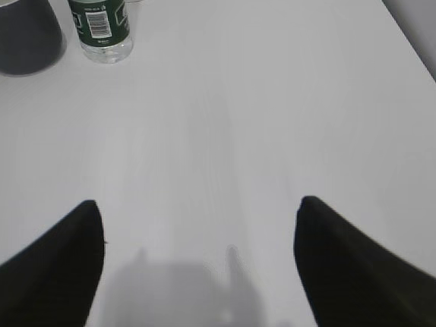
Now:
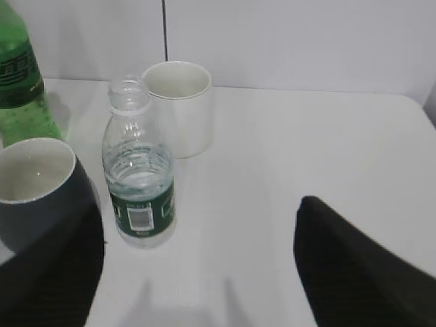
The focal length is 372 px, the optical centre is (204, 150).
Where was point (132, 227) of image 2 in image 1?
[93, 36]
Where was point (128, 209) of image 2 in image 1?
[87, 13]
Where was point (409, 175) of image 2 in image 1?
out of view
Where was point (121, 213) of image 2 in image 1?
[82, 21]
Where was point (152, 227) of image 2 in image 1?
[110, 35]
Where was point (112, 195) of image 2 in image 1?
[70, 1]
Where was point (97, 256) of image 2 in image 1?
on the gripper
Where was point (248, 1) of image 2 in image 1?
out of view
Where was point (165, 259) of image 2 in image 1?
[126, 68]
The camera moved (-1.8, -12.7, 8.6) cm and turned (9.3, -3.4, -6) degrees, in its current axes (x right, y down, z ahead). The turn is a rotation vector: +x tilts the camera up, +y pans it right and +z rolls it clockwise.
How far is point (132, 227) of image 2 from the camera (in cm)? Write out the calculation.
Same point in image 1: (93, 36)
Lens distortion: small
Corrected for the turn = (93, 36) rotated by (-9.3, 3.4, 6) degrees = (129, 91)
Disparity in y = 91 - 227 = -136 px
Pixels from centre = 91 - 150 = -59 px
Depth = (focal length · move down - pixels from centre · move ahead) / disparity = (372 · (-12.7) - (-59) · 8.6) / (-136) = (-4724.4 - (-507.4)) / (-136) = -4217 / (-136) = 31.0 cm
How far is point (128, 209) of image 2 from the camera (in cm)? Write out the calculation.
Same point in image 1: (87, 13)
Lens distortion: small
Corrected for the turn = (87, 13) rotated by (-9.3, 3.4, 6) degrees = (127, 70)
Disparity in y = 70 - 209 = -139 px
Pixels from centre = 70 - 150 = -80 px
Depth = (focal length · move down - pixels from centre · move ahead) / disparity = (372 · (-12.7) - (-80) · 8.6) / (-139) = (-4724.4 - (-688)) / (-139) = -4036.4 / (-139) = 29.0 cm
